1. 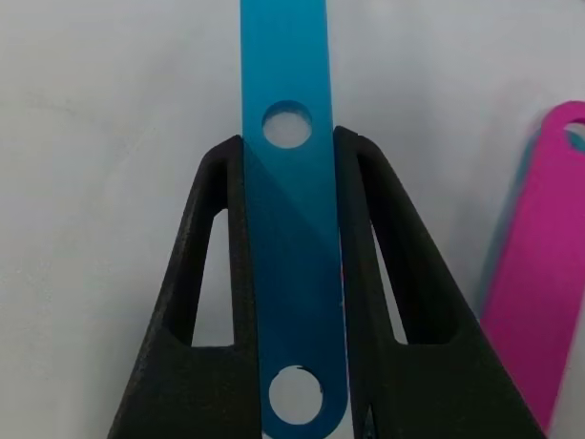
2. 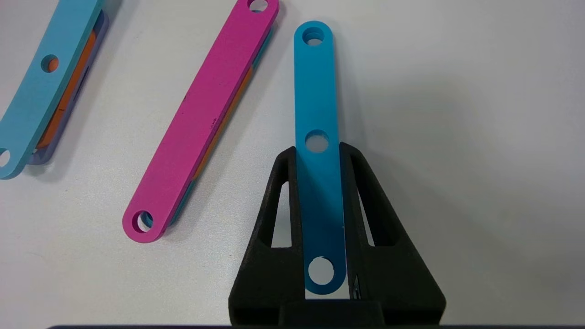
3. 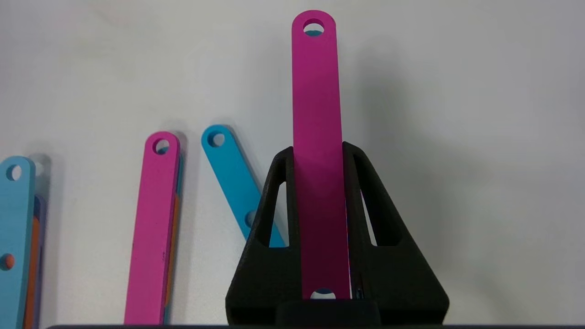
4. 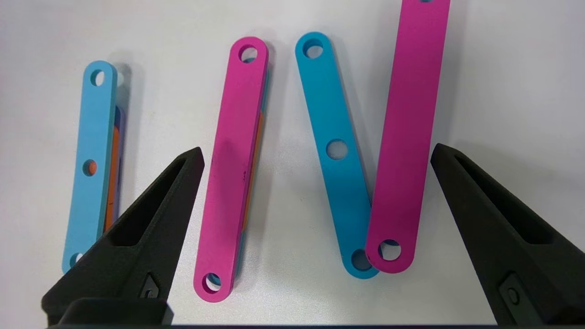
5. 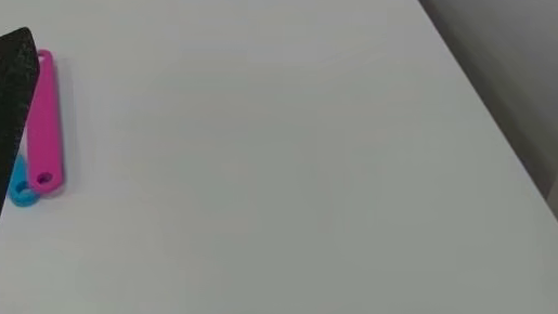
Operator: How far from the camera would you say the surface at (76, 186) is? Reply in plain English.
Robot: The surface at (76, 186) is at a depth of 424 millimeters.
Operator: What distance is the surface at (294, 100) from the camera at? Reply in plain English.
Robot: Relative to the camera, the surface at (294, 100) sits at a depth of 480 millimeters.
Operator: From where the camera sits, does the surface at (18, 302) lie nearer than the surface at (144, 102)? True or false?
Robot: true
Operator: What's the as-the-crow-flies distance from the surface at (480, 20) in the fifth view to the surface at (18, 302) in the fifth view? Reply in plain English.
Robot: As the crow flies, the surface at (480, 20) in the fifth view to the surface at (18, 302) in the fifth view is 403 millimeters.
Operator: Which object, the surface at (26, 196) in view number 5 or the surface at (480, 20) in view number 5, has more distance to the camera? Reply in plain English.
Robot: Between the surface at (26, 196) in view number 5 and the surface at (480, 20) in view number 5, the object deeper in the scene is the surface at (480, 20) in view number 5.
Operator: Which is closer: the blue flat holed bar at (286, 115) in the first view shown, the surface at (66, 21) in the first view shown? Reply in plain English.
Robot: Comparing the blue flat holed bar at (286, 115) in the first view shown with the surface at (66, 21) in the first view shown, the nearer to the camera is the blue flat holed bar at (286, 115) in the first view shown.
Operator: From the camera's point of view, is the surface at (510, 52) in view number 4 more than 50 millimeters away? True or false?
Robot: true
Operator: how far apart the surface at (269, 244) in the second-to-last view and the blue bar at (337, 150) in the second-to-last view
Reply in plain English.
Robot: The distance from the surface at (269, 244) in the second-to-last view to the blue bar at (337, 150) in the second-to-last view is 56 millimeters.
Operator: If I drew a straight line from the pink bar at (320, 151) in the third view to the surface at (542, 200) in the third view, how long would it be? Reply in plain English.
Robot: The direct distance between the pink bar at (320, 151) in the third view and the surface at (542, 200) in the third view works out to 128 millimeters.
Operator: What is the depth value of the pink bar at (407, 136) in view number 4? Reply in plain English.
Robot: Seen from the camera, the pink bar at (407, 136) in view number 4 lies at a depth of 126 millimeters.
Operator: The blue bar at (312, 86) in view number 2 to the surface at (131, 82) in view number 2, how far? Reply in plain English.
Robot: The direct distance between the blue bar at (312, 86) in view number 2 and the surface at (131, 82) in view number 2 works out to 94 millimeters.
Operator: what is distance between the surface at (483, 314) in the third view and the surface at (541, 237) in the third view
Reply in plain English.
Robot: The surface at (541, 237) in the third view lies at a distance from the surface at (483, 314) in the third view of about 51 millimeters.
